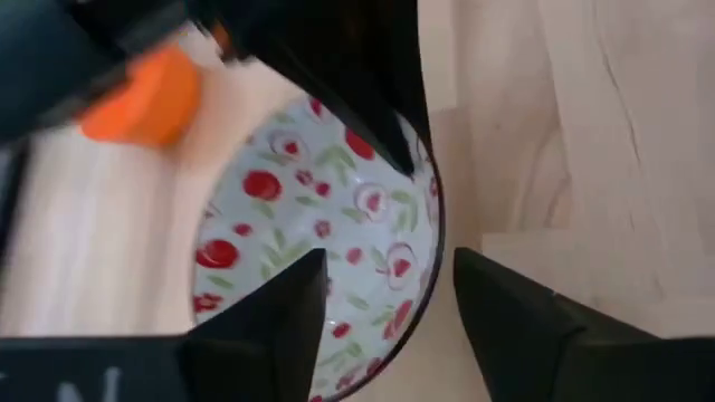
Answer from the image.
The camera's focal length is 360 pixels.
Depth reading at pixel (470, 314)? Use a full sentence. Relative to the camera, pixel (470, 314) sits at a depth of 9.2 centimetres.
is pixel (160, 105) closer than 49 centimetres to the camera yes
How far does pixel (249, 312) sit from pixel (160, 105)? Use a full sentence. The actual distance between pixel (160, 105) and pixel (249, 312) is close to 29.9 centimetres.
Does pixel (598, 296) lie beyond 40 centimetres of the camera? no
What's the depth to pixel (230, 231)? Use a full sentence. The camera is separated from pixel (230, 231) by 18.3 centimetres.
